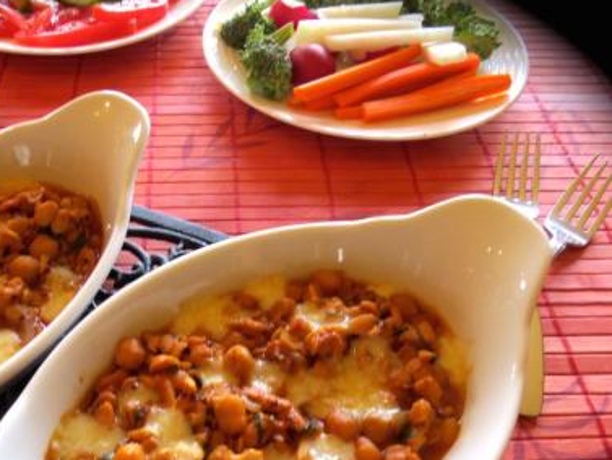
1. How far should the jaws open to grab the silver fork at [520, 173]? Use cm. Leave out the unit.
2.6
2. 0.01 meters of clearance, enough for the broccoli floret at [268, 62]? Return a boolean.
false
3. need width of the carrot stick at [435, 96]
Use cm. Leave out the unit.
1.4
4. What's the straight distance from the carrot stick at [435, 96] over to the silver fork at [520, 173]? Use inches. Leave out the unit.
2.8
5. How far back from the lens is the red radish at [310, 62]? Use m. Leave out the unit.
0.710
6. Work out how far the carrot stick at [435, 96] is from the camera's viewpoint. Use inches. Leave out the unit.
27.4
